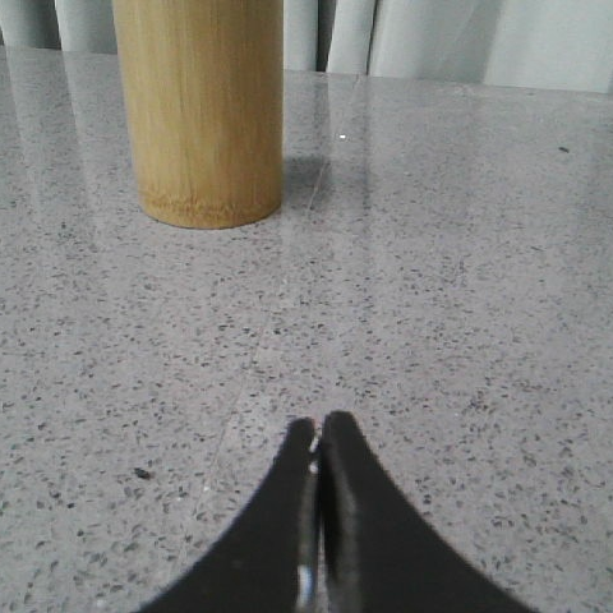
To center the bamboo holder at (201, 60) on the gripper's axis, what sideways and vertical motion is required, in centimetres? left by 5.6 and up by 6.8
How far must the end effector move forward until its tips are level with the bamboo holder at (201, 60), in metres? 0.196
